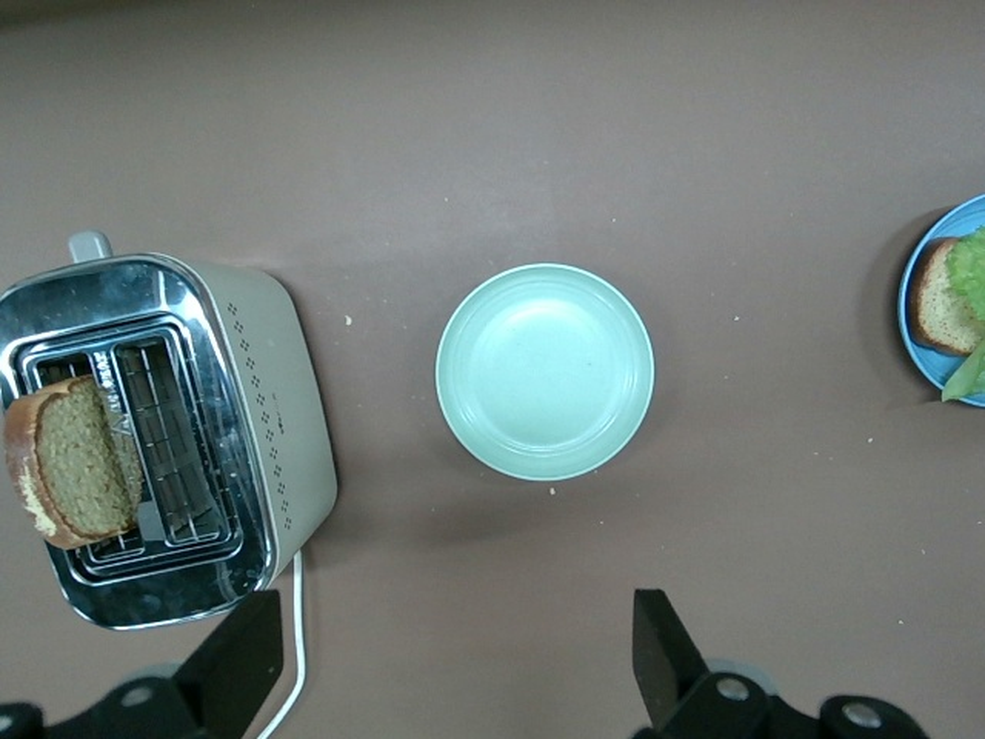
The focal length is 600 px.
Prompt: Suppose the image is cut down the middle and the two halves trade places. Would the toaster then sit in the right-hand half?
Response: yes

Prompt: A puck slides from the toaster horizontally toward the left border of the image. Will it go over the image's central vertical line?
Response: no

